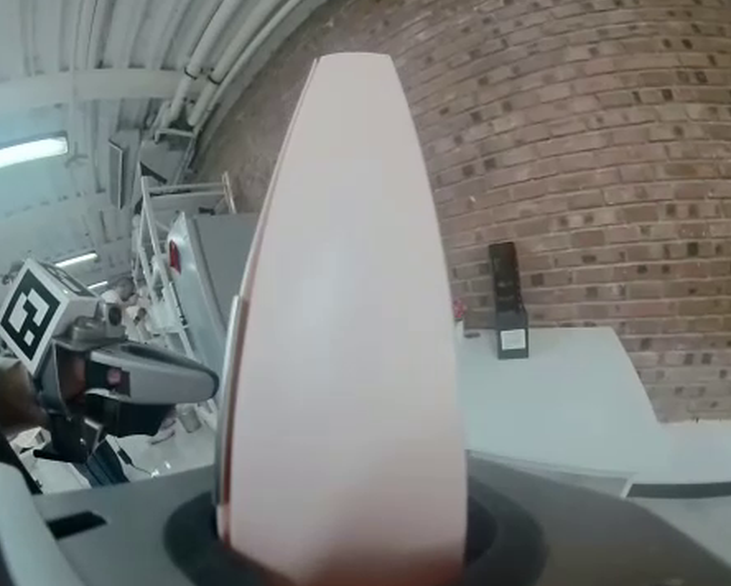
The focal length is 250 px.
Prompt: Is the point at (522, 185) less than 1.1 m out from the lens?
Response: yes

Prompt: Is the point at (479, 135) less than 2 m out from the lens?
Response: yes

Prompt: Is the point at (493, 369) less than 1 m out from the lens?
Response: yes

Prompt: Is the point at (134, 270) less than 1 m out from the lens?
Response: no

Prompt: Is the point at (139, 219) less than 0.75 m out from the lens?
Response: no

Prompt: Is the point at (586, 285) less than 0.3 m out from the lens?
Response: no

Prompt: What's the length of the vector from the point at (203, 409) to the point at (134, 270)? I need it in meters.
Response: 1.844 m

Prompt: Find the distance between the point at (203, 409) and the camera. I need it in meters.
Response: 1.839 m

